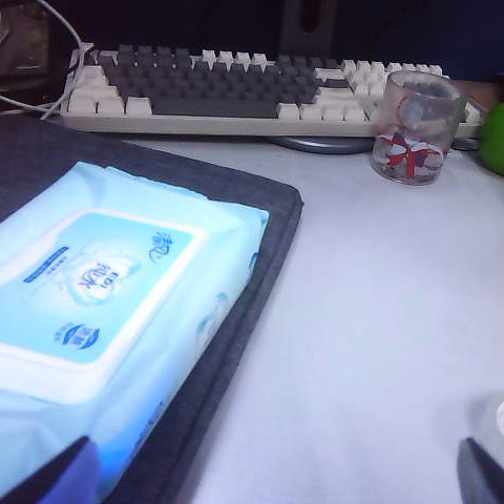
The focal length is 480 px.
> Is the gripper going to be short of the wipes pack seen at (93, 305) even after moving 20 cm in the direction it points? True or false?
False.
> Tell me which way, left or right, the TCP should go for the wipes pack seen at (93, 305).
Left.
